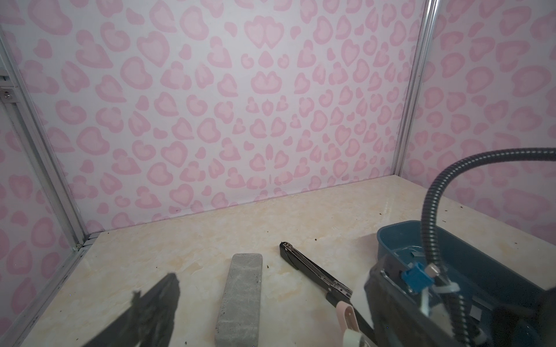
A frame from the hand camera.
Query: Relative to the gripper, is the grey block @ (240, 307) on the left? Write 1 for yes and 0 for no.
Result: 1
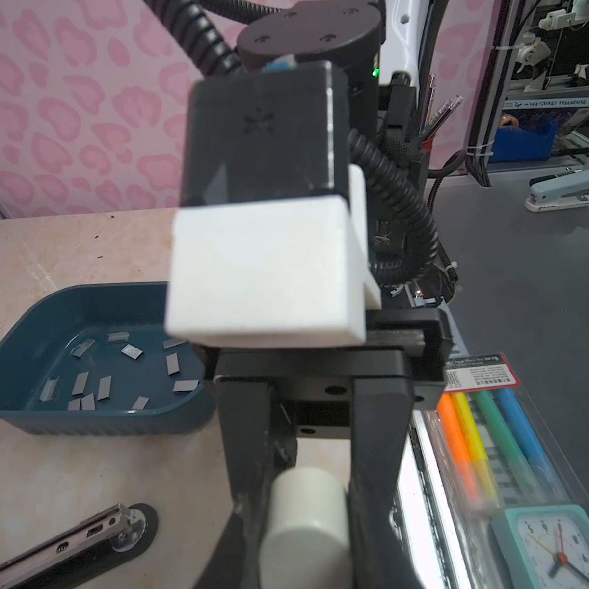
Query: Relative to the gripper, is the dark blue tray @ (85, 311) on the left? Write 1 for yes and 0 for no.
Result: 1
